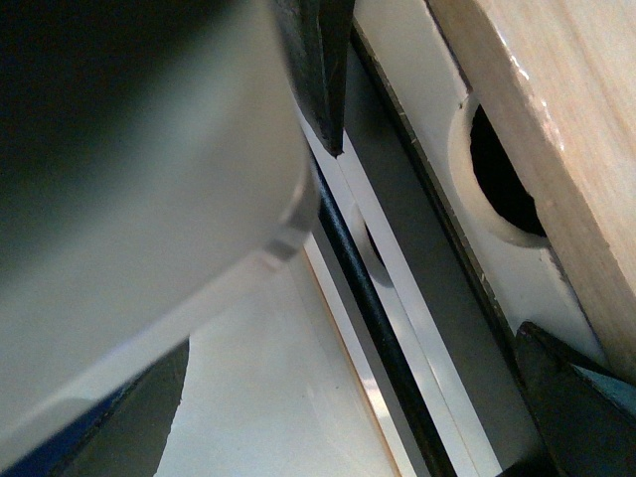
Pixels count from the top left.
Need to know if the spot at pixel <601, 424> is further from the camera than the spot at pixel <392, 262>.
A) No
B) Yes
Answer: A
In terms of distance to the camera, which is greater: the spot at pixel <322, 413> or the spot at pixel <406, 410>?
A) the spot at pixel <322, 413>
B) the spot at pixel <406, 410>
Answer: A
Work out how far the spot at pixel <490, 118> is from the camera's viewpoint.
A) 3.6 centimetres
B) 5.6 centimetres
C) 8.9 centimetres
Answer: C
Depth of the spot at pixel <442, 103> from the viewer?
A) 10.1 centimetres
B) 19.3 centimetres
Answer: A
Distance from the spot at pixel <406, 410> to the spot at pixel <601, 424>?
A) 1.0 centimetres
B) 2.1 centimetres
C) 4.5 centimetres
Answer: C
does the spot at pixel <331, 238> exceed 20 centimetres in distance from the camera
A) No
B) Yes
Answer: A
